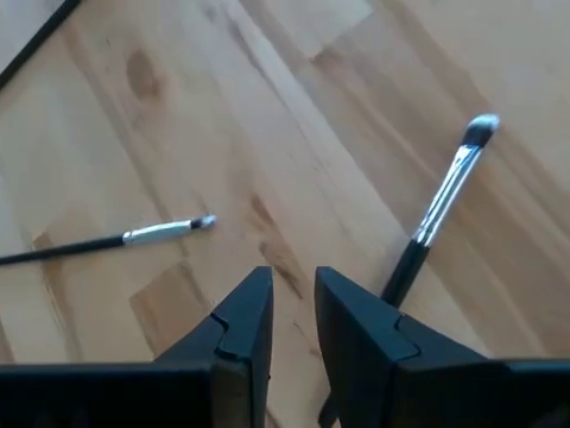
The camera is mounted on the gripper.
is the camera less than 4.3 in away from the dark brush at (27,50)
nope

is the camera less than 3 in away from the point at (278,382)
nope

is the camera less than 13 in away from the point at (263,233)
yep

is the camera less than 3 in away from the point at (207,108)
nope

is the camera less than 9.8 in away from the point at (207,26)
yep

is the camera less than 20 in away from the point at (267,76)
yep

